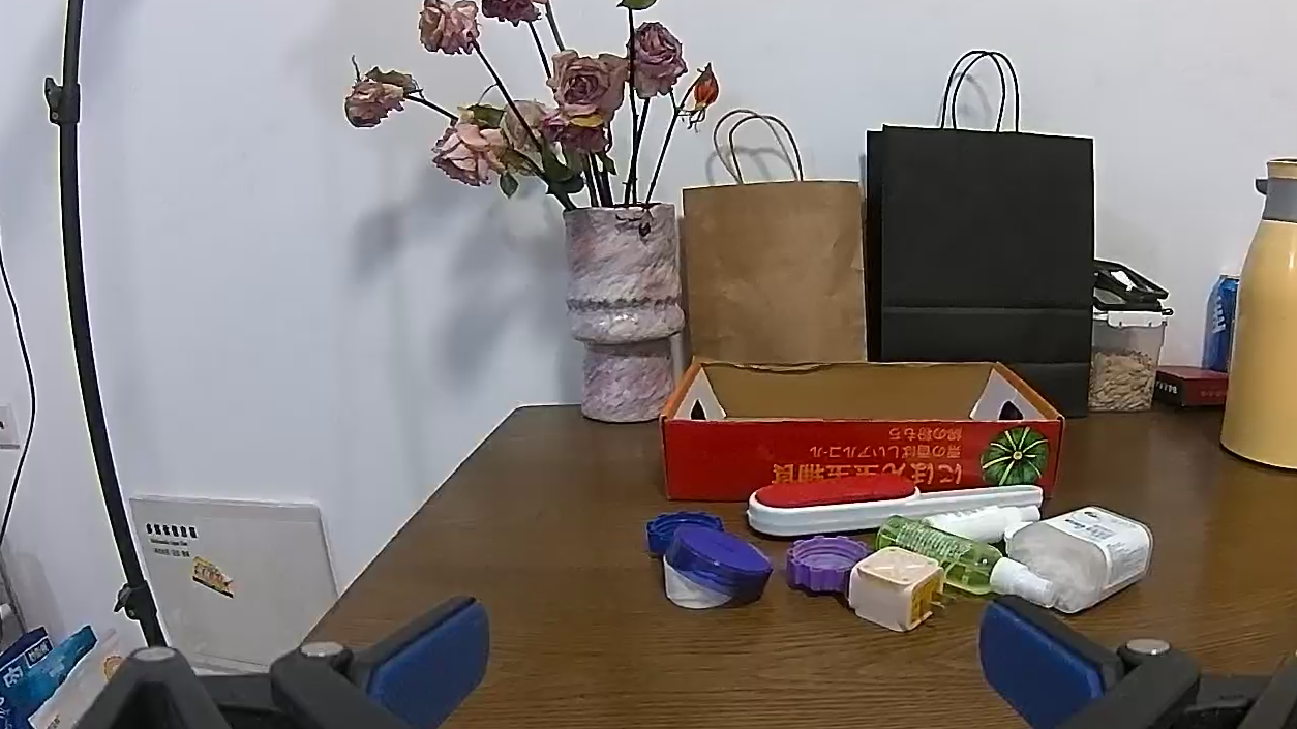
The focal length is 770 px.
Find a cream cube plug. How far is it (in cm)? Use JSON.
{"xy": [897, 594], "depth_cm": 42.9}
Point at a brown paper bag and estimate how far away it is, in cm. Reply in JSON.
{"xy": [773, 271], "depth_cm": 86.9}
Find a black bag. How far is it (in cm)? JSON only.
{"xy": [985, 261], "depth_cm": 81.7}
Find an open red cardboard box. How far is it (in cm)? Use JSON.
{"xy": [861, 447], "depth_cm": 61.2}
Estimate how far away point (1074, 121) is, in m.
0.878
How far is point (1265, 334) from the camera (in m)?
0.646
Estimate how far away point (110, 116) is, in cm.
85.9
